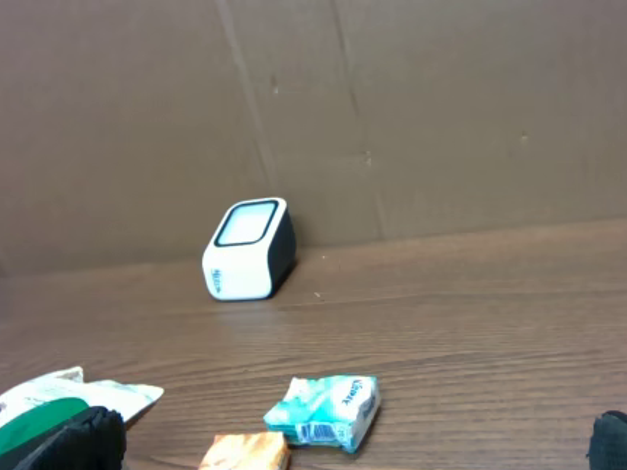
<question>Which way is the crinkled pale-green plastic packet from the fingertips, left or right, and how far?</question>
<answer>Left: 3.1 centimetres.</answer>
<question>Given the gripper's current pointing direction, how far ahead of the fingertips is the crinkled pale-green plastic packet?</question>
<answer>18.0 centimetres.</answer>
